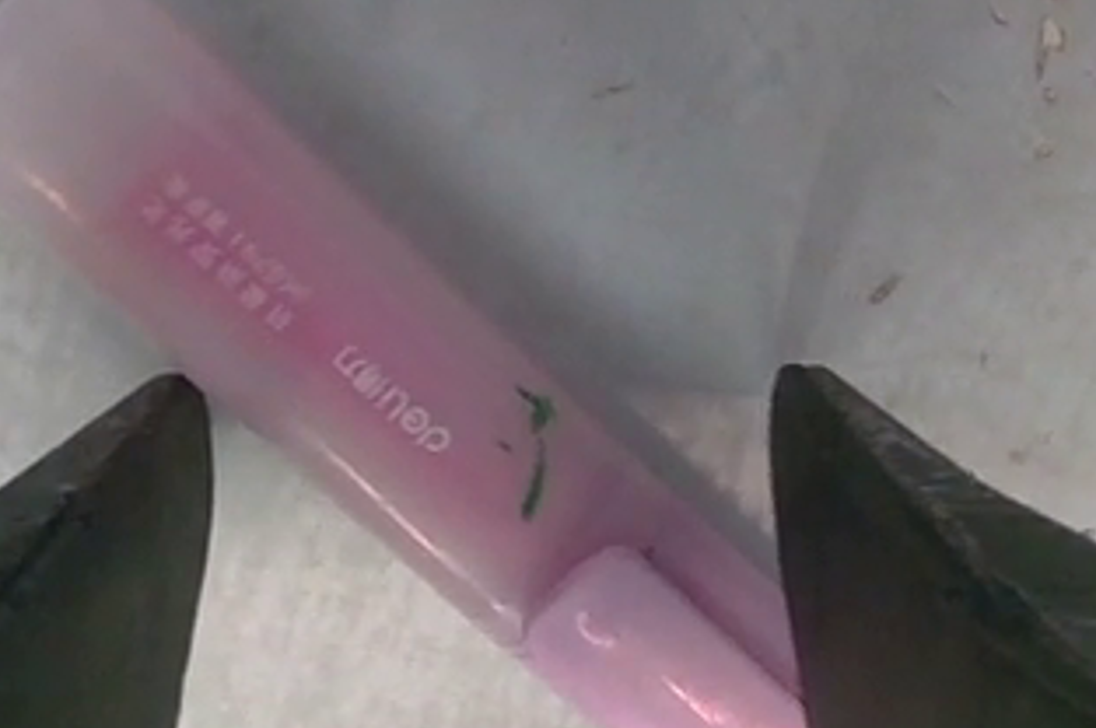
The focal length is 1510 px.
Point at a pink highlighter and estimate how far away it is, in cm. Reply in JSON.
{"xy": [85, 117], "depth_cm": 13.1}
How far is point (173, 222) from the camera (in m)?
0.134
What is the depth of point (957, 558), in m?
0.094
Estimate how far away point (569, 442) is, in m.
0.147
